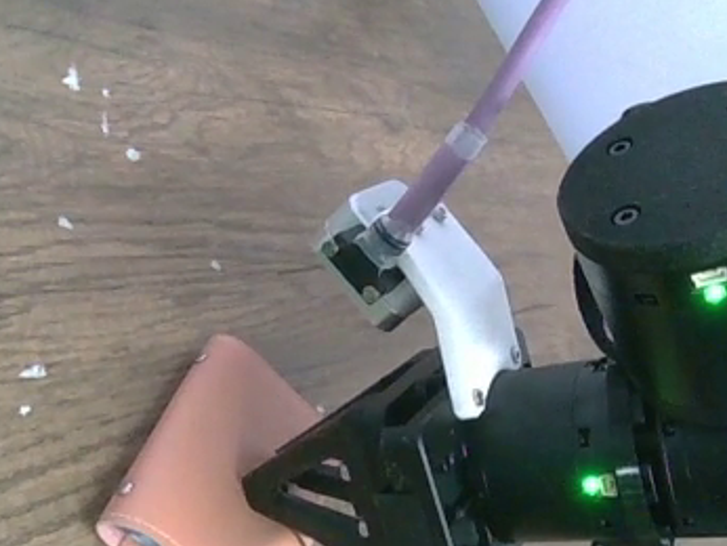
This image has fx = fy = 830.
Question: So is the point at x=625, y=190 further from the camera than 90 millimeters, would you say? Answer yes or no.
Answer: Yes

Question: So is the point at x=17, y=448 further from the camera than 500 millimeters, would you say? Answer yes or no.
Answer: No

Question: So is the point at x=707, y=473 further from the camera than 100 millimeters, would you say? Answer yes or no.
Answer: Yes

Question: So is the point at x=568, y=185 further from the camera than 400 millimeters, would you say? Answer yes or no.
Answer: No

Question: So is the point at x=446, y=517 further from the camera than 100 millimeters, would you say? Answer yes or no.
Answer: Yes

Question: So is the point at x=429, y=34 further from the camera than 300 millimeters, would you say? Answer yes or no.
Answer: Yes

